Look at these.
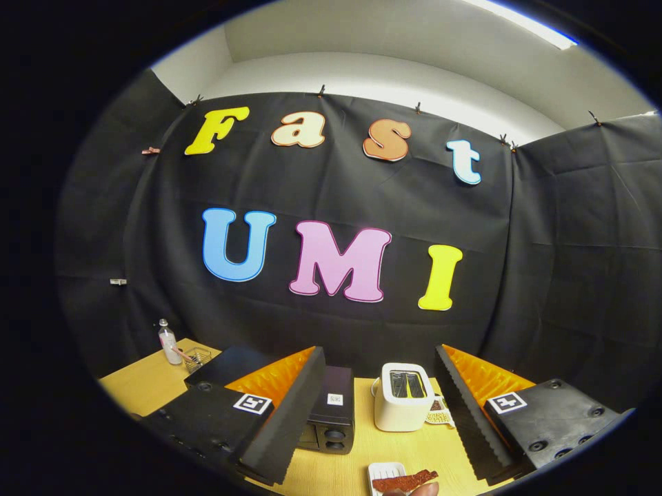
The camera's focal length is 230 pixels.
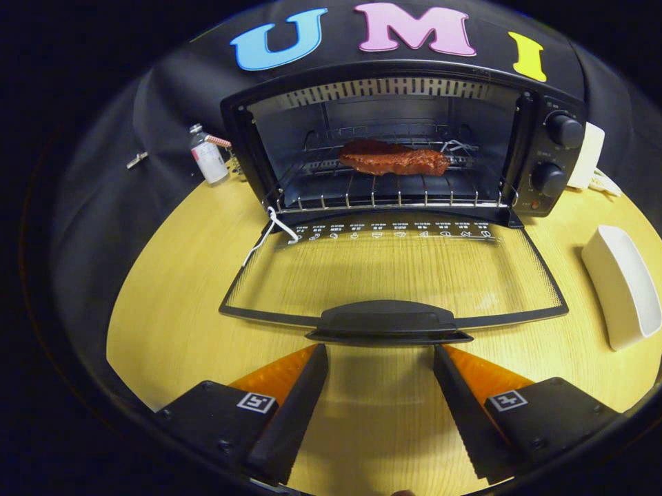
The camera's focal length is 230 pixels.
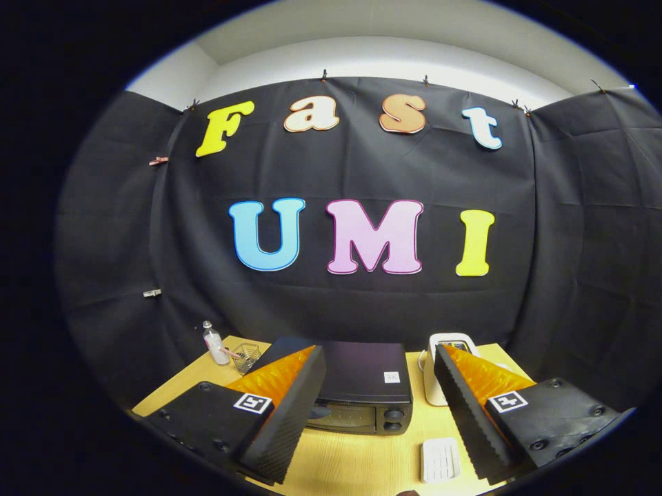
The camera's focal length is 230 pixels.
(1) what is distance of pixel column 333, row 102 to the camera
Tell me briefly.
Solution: Looks like 77 cm.
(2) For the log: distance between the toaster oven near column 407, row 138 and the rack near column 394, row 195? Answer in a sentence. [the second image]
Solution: My estimate is 20 cm.
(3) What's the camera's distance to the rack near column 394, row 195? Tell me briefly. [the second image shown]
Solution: Depth: 20 cm.
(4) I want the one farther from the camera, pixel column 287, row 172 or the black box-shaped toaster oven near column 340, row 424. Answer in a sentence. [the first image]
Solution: Pixel column 287, row 172 is further.
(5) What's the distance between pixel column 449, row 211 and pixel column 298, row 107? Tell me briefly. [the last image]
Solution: Estimated: 82 cm.
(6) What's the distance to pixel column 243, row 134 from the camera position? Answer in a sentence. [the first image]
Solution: It's 84 cm away.
